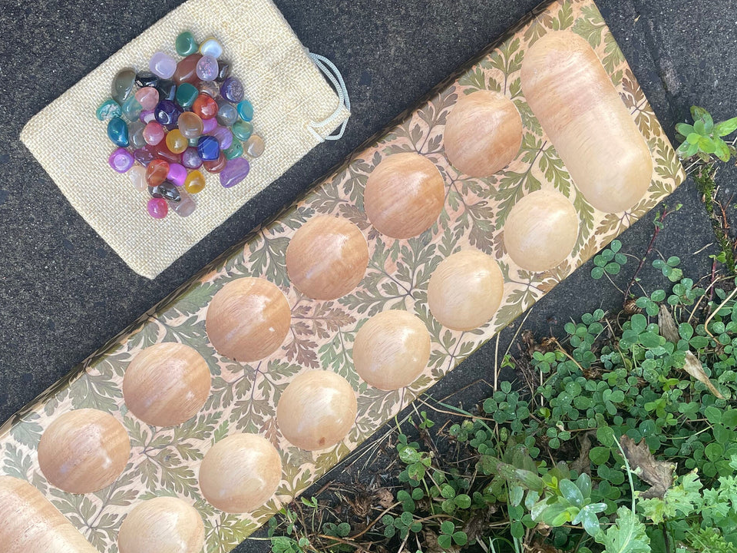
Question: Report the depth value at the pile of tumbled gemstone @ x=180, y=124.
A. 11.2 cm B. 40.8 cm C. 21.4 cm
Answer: B. 40.8 cm

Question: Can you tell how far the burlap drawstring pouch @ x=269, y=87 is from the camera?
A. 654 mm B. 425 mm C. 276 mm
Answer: B. 425 mm

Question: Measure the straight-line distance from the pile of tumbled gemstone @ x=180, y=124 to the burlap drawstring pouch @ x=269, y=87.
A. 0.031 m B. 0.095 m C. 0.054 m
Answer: C. 0.054 m

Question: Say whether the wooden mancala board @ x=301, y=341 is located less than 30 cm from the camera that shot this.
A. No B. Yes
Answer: A. No

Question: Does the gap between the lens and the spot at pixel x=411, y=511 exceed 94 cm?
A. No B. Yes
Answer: A. No

